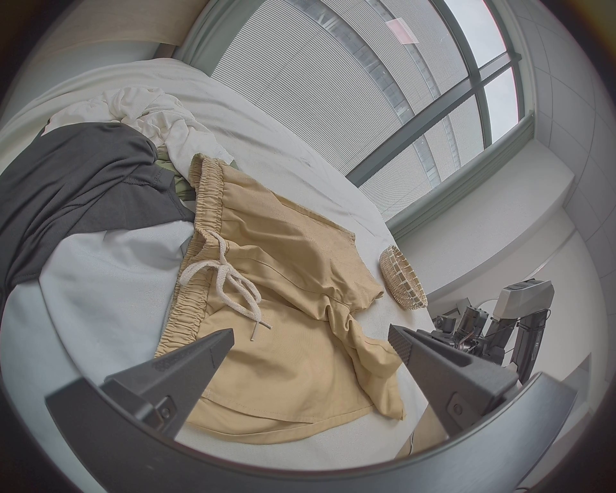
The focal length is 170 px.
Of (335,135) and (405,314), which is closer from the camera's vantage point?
(405,314)

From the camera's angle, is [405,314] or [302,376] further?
[405,314]

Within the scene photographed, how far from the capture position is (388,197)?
1545 mm

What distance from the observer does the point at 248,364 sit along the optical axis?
0.144 meters

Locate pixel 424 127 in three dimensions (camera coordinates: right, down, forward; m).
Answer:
(0.939, -0.949, 0.969)

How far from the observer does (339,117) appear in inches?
39.59

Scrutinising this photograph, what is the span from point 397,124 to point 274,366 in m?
1.658

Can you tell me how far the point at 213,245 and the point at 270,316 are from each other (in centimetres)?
11.2

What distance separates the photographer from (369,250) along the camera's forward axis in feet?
2.023

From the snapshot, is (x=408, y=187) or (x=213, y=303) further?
(x=408, y=187)

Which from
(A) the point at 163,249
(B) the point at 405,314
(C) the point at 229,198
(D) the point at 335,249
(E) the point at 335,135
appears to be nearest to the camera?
(A) the point at 163,249

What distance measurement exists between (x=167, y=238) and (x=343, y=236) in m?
0.427

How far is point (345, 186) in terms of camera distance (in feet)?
3.164

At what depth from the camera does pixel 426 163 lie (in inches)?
49.17

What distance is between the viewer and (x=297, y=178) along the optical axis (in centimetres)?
49.2

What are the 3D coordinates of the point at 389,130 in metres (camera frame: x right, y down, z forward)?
(0.683, -0.963, 1.108)

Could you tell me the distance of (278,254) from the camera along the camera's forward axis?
0.214 metres

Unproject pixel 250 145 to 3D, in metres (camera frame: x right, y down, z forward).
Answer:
(-0.157, -0.278, 0.399)

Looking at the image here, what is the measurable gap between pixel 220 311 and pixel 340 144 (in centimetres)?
139.0

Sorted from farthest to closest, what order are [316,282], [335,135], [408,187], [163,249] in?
1. [408,187]
2. [335,135]
3. [316,282]
4. [163,249]

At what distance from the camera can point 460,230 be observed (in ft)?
4.769

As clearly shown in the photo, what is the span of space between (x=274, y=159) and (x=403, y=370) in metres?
0.693

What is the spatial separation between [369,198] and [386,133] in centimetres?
61.8
